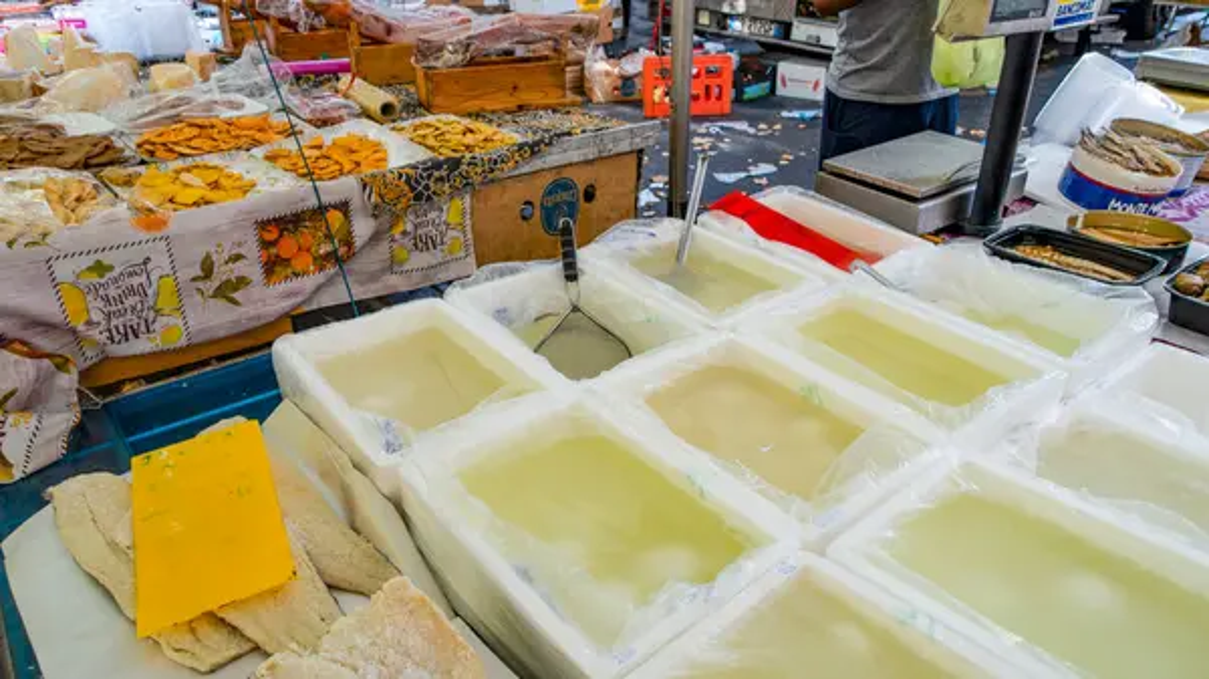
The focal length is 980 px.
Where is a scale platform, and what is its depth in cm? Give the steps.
Position in the image: (911, 180)
Opposite edges: (815, 182), (1026, 176)
Size in the image = √((1026 − 815)² + (182 − 176)²) = 211 px
True size ≈ 41.6 cm
Depth = focal length × true size / size in the image = 980 × 41.6 / 211 = 193.2 cm
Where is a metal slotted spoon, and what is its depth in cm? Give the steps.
Position in the image: (579, 325)
Opposite edges: (559, 220), (589, 377)
Size in the image = √((589 − 559)² + (377 − 220)²) = 160 px
True size ≈ 25.6 cm
Depth = focal length × true size / size in the image = 980 × 25.6 / 160 = 156.8 cm
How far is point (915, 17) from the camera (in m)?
2.320
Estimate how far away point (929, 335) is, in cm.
145.1
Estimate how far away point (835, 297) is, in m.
1.537
